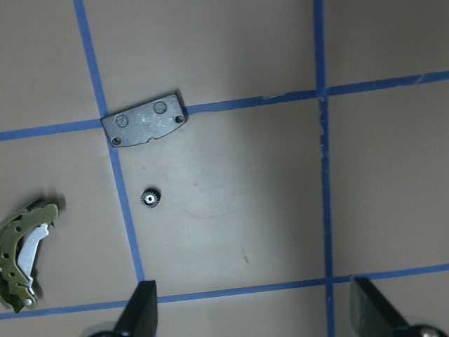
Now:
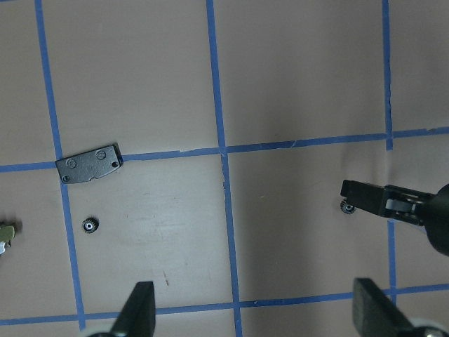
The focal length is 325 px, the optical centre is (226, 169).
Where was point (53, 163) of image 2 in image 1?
[97, 121]
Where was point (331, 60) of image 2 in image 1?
out of view
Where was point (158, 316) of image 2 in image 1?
[237, 296]
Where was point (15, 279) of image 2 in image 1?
[64, 263]
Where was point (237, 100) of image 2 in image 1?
[344, 21]
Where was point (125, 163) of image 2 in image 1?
[192, 117]
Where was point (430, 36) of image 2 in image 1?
out of view
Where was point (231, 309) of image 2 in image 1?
[322, 286]
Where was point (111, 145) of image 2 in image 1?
[173, 93]
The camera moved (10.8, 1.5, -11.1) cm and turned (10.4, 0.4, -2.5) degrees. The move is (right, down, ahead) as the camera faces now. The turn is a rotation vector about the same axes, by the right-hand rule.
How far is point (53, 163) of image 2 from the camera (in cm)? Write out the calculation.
Same point in image 1: (97, 121)
Lens distortion: small
With the camera's turn undone = (97, 121) rotated by (-10.4, -0.4, 2.5) degrees = (97, 175)
Parallax in x = 97 - 53 = 44 px
Pixels from centre = 97 - 226 = -129 px
Depth = (focal length * move right - pixels from centre * move ahead) / parallax = (325 * 10.8 - (-129) * (-11.1)) / 44 = (3510 - 1431.9) / 44 = 2078.1 / 44 = 47.2 cm
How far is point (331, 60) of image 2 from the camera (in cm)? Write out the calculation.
Same point in image 1: out of view, so can't triangulate
Estimated depth: about 46.1 cm
